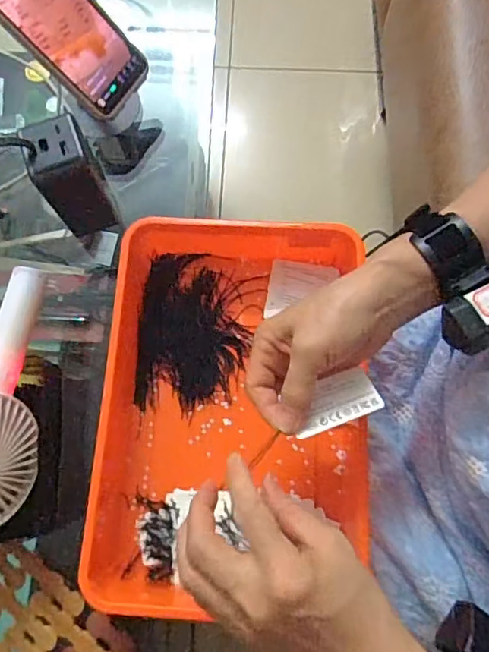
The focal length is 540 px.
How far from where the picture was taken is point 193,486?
48.1 centimetres

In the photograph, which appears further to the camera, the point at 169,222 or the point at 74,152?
the point at 169,222

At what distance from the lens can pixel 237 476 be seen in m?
0.33

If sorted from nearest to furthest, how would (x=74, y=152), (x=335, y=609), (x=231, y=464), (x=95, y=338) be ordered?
(x=335, y=609)
(x=231, y=464)
(x=74, y=152)
(x=95, y=338)

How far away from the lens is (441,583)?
17.62 inches

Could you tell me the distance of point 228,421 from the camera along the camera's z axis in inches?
19.66

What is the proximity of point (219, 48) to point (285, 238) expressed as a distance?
0.85 meters

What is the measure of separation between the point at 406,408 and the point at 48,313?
448mm

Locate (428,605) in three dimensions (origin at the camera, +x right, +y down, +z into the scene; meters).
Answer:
(0.146, 0.220, 0.453)

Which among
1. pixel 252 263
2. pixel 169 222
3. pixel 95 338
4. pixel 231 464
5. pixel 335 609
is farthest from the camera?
pixel 95 338

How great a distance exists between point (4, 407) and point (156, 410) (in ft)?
0.44

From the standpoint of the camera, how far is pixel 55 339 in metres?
0.69

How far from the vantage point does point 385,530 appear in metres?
0.47

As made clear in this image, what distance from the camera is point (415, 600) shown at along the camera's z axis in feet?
1.51

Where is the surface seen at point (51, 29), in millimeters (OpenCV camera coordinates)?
(-175, -269, 464)

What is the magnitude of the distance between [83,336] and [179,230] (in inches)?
11.13

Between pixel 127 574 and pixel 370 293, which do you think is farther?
pixel 127 574

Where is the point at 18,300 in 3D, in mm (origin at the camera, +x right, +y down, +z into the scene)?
(-186, -22, 438)

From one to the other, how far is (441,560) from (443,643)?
0.401 ft

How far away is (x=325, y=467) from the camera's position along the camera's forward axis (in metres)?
0.49

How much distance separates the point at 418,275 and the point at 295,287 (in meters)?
0.17

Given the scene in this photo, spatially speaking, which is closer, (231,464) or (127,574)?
(231,464)

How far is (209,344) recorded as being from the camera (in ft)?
1.68
